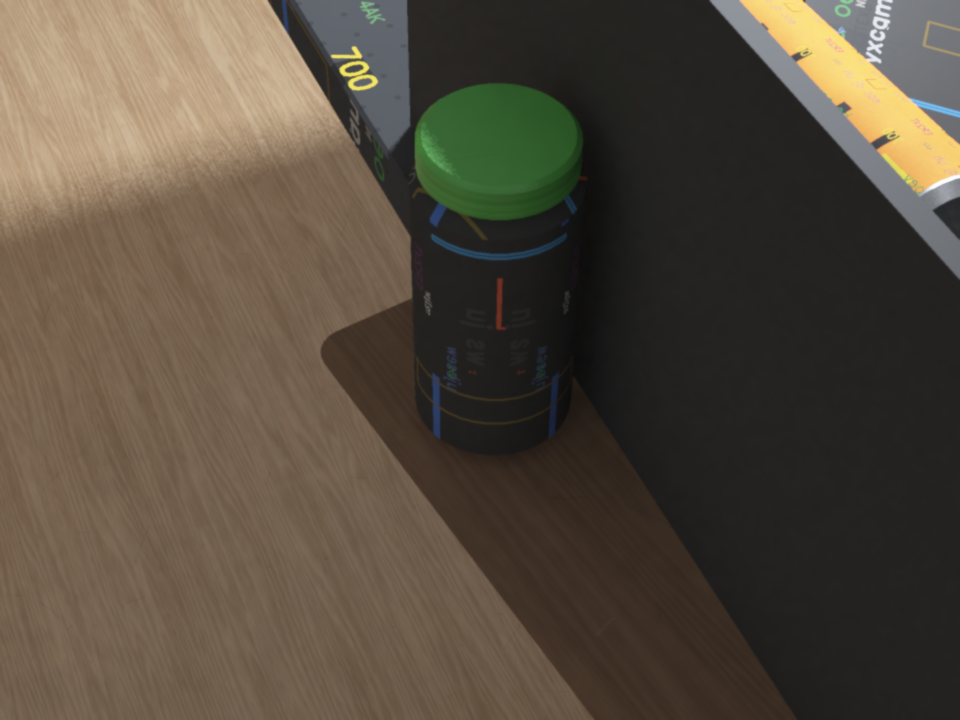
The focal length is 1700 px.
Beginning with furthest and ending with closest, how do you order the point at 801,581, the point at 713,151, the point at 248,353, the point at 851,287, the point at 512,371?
the point at 248,353
the point at 512,371
the point at 801,581
the point at 713,151
the point at 851,287

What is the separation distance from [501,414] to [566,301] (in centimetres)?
5.3

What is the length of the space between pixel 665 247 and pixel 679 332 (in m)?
0.030

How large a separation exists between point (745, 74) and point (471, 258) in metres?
0.130

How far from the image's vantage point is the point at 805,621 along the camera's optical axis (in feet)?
1.771

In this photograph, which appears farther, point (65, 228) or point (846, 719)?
point (65, 228)

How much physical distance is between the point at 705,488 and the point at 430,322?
0.367 ft

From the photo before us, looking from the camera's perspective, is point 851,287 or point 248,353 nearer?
point 851,287

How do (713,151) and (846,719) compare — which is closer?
(713,151)

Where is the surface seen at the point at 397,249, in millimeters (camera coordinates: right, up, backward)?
(-97, 129, -1990)

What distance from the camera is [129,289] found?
6.373ft

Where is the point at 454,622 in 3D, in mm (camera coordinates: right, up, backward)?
(-25, -254, -1646)

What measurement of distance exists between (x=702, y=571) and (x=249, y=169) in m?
1.548

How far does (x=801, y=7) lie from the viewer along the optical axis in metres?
0.599

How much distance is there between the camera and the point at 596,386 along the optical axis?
0.652 m

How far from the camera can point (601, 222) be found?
596 millimetres

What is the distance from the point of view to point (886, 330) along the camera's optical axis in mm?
438

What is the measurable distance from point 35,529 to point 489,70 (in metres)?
1.188

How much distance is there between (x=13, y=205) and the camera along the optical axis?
80.10 inches

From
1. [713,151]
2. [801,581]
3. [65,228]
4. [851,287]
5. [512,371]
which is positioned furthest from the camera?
[65,228]

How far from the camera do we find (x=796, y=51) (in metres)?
0.576

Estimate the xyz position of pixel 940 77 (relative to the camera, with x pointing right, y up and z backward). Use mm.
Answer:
(176, 108, -649)

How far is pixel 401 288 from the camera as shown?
6.390 feet
